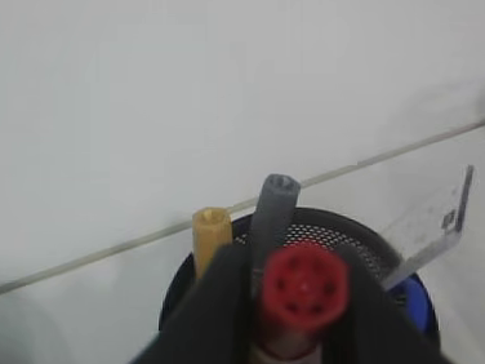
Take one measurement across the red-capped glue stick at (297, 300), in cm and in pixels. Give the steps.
Actual span: about 1.3 cm
Edges: (260, 297), (346, 306)
Apparent span = sqrt((346 - 260)^2 + (306 - 297)^2) = 86 px
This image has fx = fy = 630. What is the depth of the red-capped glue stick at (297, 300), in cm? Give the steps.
Depth = focal length * actual span / apparent span = 630 * 1.3 / 86 = 9.5 cm
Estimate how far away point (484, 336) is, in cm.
29.8
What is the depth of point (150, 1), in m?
0.45
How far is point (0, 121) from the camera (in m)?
0.37
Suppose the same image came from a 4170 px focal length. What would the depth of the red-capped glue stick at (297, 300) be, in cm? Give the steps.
Depth = focal length * actual span / apparent span = 4170 * 1.3 / 86 = 63.0 cm
